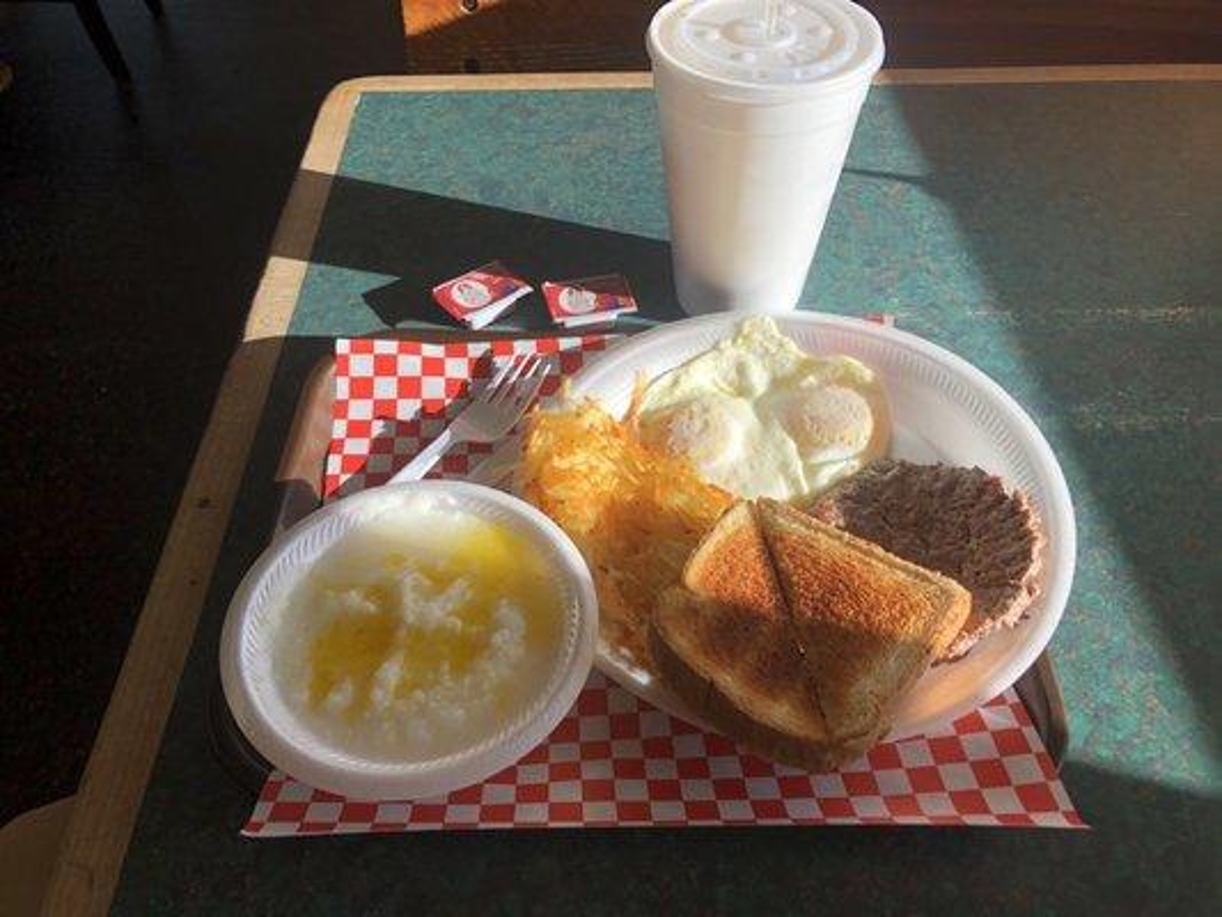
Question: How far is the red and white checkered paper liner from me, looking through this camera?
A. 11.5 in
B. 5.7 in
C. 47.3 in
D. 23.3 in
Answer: D

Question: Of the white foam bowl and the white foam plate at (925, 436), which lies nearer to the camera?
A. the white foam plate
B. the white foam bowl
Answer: B

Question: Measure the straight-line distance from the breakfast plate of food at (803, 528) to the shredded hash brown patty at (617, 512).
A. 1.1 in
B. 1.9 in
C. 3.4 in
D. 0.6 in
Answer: C

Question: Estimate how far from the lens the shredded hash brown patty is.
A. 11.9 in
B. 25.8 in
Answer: B

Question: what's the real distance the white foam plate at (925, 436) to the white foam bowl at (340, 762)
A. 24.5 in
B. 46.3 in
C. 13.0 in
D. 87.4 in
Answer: C

